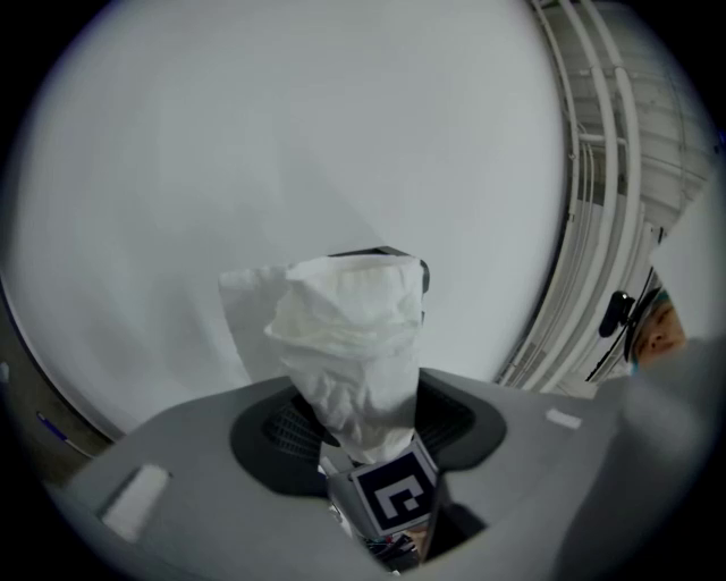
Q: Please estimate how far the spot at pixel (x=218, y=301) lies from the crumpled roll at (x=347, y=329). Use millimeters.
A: 213 mm
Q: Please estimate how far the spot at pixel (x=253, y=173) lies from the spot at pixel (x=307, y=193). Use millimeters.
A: 64 mm
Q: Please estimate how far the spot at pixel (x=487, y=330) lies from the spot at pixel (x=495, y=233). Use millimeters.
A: 415 mm
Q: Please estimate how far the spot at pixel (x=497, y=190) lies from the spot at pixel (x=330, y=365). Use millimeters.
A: 464 mm
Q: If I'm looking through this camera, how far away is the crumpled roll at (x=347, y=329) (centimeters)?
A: 5.8 cm
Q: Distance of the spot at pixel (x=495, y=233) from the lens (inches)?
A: 13.7 in
